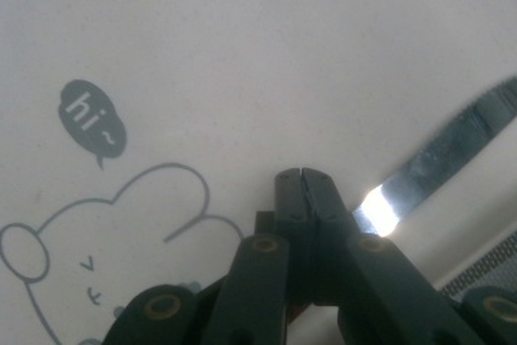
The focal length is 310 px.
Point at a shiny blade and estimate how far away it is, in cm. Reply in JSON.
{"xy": [392, 200], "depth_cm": 9.8}
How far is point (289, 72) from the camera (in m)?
0.120
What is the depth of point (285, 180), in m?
0.095
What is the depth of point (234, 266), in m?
0.062
